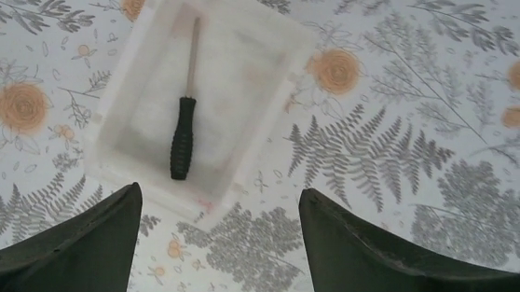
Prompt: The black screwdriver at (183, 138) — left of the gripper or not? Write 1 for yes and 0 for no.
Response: 1

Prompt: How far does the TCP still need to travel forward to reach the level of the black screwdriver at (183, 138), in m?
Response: 0.134m in the pointing direction.

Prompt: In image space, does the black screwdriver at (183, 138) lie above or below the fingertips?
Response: The black screwdriver at (183, 138) appears above the fingertips in the picture.

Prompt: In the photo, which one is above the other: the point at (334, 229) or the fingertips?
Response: The fingertips appear above the point at (334, 229) in the photo.

